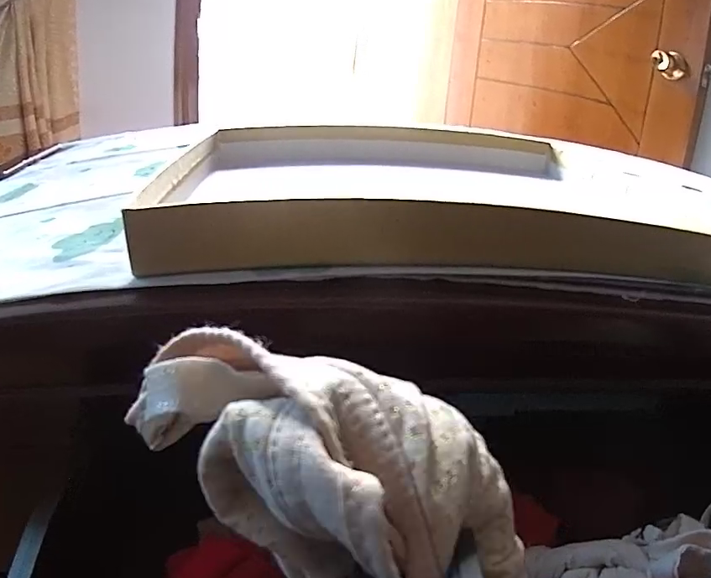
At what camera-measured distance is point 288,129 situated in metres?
0.433

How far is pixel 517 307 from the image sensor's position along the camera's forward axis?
0.693 ft

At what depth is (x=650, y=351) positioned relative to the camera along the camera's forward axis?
8.94 inches

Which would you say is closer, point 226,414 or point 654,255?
point 226,414

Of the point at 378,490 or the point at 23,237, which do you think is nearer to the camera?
the point at 378,490

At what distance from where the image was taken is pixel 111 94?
109.0 cm

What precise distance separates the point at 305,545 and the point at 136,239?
156mm

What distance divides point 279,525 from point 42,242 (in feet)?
0.846

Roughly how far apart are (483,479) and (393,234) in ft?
0.412

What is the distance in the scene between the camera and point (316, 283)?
21.1 cm

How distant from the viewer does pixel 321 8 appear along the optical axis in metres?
2.677

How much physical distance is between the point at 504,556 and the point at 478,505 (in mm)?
18

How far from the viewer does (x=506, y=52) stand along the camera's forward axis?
1256 millimetres

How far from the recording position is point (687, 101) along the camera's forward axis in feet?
2.841

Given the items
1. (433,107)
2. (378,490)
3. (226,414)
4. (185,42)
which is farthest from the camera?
(433,107)

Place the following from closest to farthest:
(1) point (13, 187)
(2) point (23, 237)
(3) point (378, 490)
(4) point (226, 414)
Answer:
(3) point (378, 490), (4) point (226, 414), (2) point (23, 237), (1) point (13, 187)

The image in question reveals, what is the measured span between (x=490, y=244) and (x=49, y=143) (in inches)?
43.81

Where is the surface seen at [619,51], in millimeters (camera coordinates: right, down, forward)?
(557, -577, 968)

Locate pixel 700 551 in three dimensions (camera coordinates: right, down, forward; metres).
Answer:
(0.148, 0.105, 0.161)

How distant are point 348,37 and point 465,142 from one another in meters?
2.747

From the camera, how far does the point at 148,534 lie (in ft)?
0.838

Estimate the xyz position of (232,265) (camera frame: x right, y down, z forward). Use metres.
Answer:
(-0.052, -0.011, 0.215)

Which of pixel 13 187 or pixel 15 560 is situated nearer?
pixel 15 560
